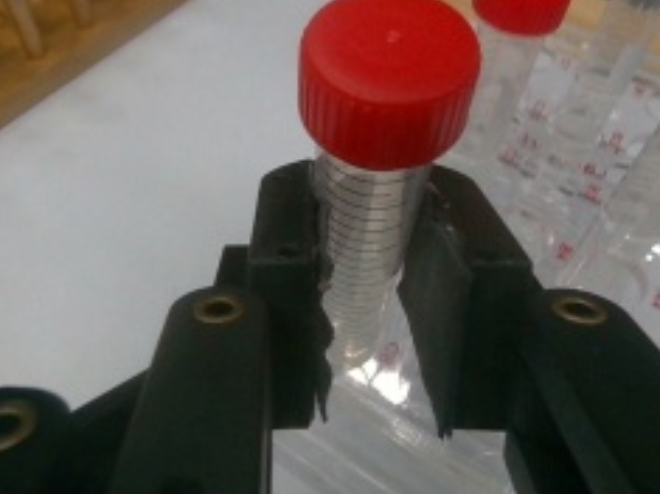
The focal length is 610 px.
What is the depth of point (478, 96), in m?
0.159
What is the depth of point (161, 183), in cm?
26.0
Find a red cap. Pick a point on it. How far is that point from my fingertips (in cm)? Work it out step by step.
Where the fingertips would meet: at (350, 217), depth ≈ 11.2 cm
Red cap: at (388, 49), depth ≈ 5.5 cm
Ahead = object depth - fingertip depth = 5.5 - 11.2 = -5.7 cm
Right of the fingertips ≈ -0.1 cm
Down from the fingertips ≈ -1.9 cm
Distance = √(ahead² + right² + down²) = √((-5.7)² + (-0.1)² + (-1.9)²) = 6.0 cm
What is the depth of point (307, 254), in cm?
7.5
